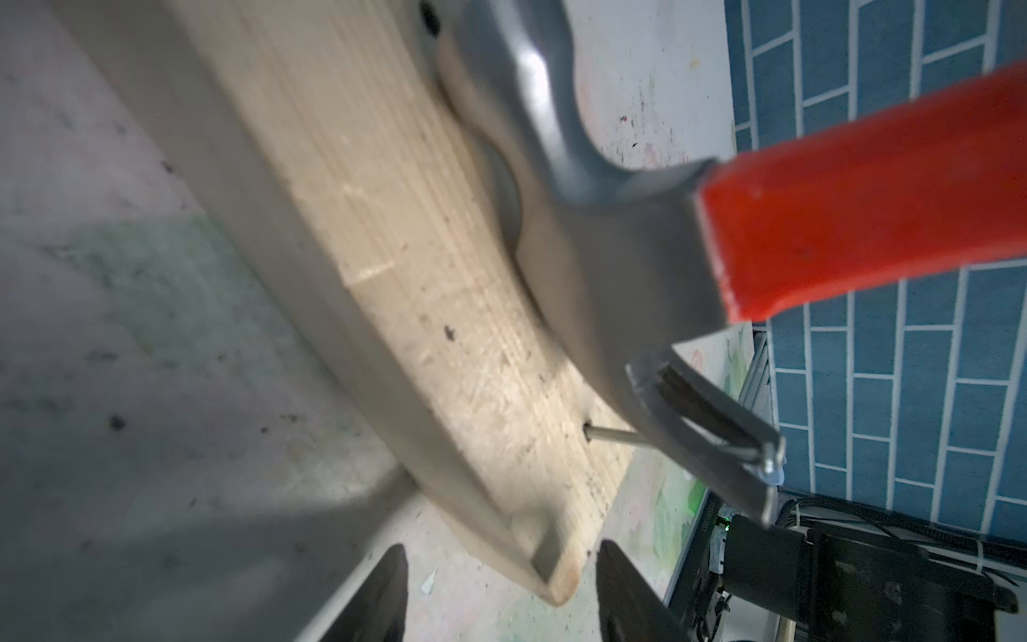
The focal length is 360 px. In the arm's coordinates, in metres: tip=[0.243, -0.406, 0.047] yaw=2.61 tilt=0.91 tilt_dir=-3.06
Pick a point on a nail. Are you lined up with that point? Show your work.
Nail: at (615, 436)
Spot straight below the gripper: (502, 548)
Gap right in the picture ≈ 0.032 m
Gap up in the picture ≈ 0.025 m
Picture right, in the arm's axes = (cos(yaw), sin(yaw)) = (cos(2.61), sin(2.61)) = (-0.862, 0.507)
Picture up, in the arm's axes = (-sin(yaw), cos(yaw)) = (-0.507, -0.862)
Move = gap right × picture right + gap up × picture up = 0.032 × (-0.862, 0.507) + 0.025 × (-0.507, -0.862) = (-0.040, -0.005) m
Target = tip + move = (0.243, -0.406) + (-0.040, -0.005) = (0.203, -0.411) m
Length of the move = √((-0.040)² + (-0.005)²) = 0.040 m
Lined up (within 0.02 m)? 0.040 ≥ 0.02, so no
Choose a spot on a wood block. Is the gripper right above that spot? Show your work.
Wood block: at (388, 223)
Spot straight below the gripper: (502, 548)
Gap right in the picture ≈ -0.037 m
Gap up in the picture ≈ 0.070 m
Picture right, in the arm's axes = (cos(yaw), sin(yaw)) = (cos(2.61), sin(2.61)) = (-0.862, 0.507)
Picture up, in the arm's axes = (-sin(yaw), cos(yaw)) = (-0.507, -0.862)
Move = gap right × picture right + gap up × picture up = -0.037 × (-0.862, 0.507) + 0.070 × (-0.507, -0.862) = (-0.004, -0.079) m
Target = tip + move = (0.243, -0.406) + (-0.004, -0.079) = (0.239, -0.485) m
Length of the move = √((-0.004)² + (-0.079)²) = 0.079 m
Lined up (within 0.02 m)? 0.079 ≥ 0.02, so no
